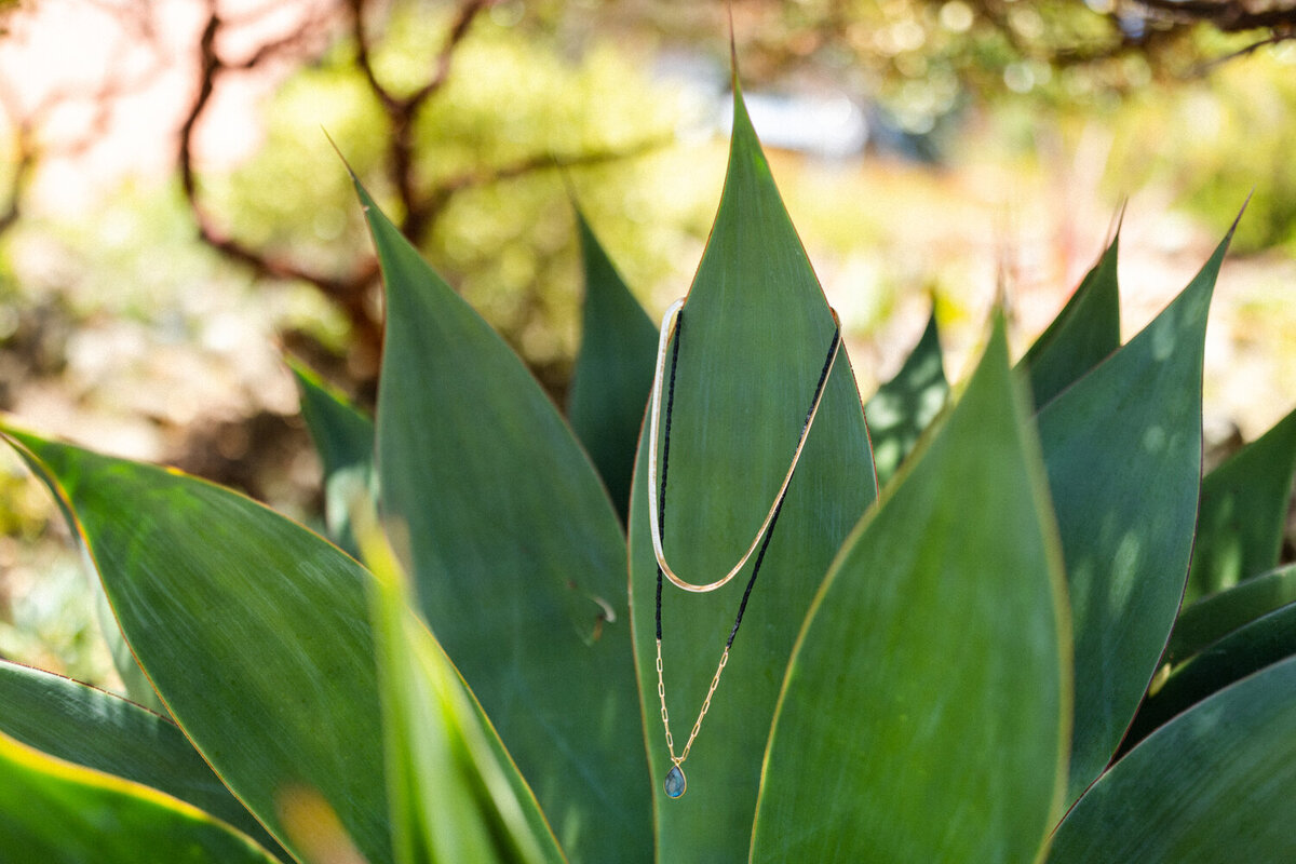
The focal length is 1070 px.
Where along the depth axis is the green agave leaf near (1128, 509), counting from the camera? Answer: 48.6 cm
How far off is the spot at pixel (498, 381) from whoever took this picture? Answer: 54.8 cm
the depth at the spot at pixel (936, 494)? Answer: 31.3 cm
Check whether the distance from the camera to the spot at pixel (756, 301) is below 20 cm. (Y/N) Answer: N
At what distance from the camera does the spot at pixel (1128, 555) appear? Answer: 47.8 cm
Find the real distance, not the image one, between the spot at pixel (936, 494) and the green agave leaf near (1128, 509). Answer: 21.9 cm
